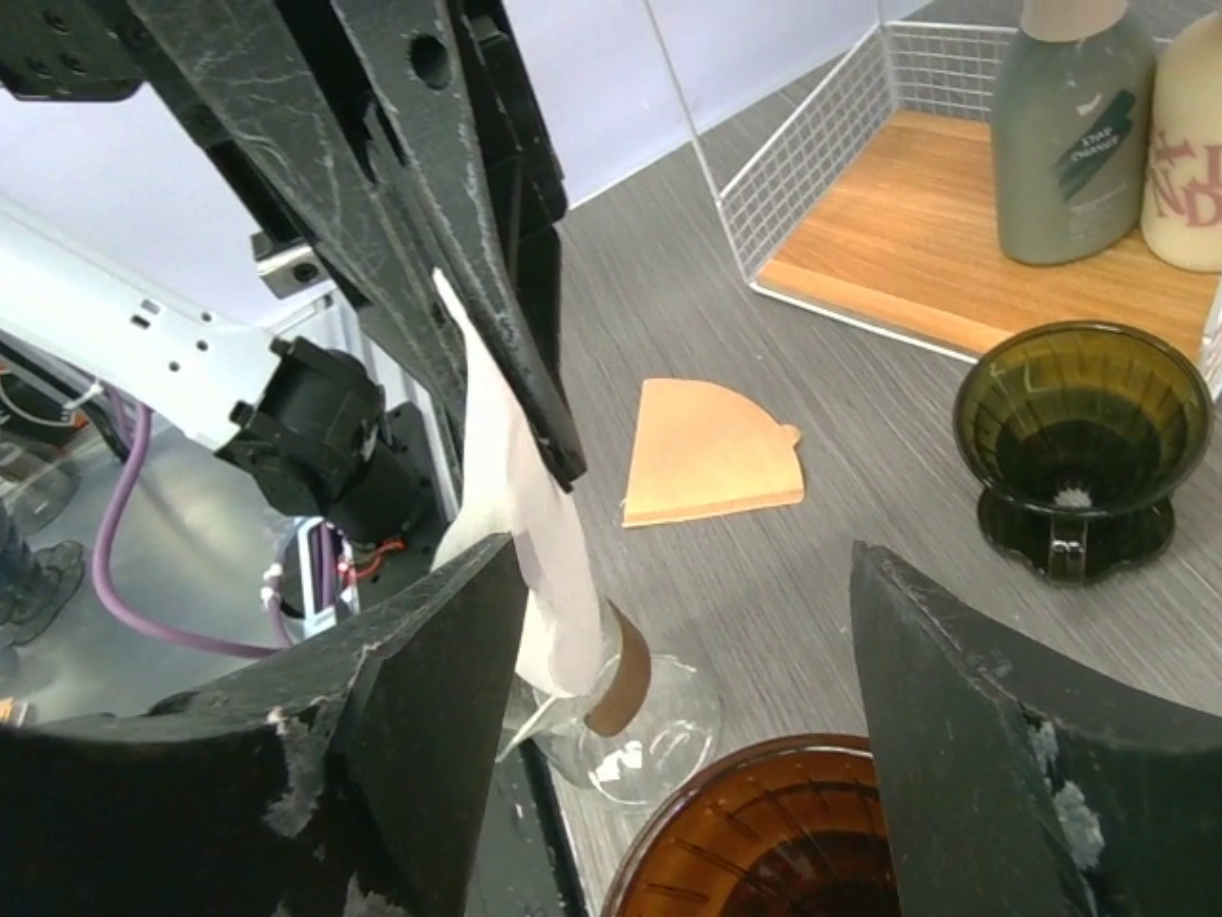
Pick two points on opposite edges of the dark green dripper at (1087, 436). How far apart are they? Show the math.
Actual span ≈ 11.8 cm
Endpoints: (1056, 323), (1124, 566)
Apparent span = sqrt((1124 - 1056)^2 + (566 - 323)^2) = 252 px
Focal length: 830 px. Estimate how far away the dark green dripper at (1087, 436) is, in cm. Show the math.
Depth = focal length * actual span / apparent span = 830 * 11.8 / 252 = 38.9 cm
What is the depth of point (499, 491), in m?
0.154
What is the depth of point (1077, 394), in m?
0.405
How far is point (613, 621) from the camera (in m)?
0.347
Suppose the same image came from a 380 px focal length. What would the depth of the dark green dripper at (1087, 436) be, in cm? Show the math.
Depth = focal length * actual span / apparent span = 380 * 11.8 / 252 = 17.8 cm
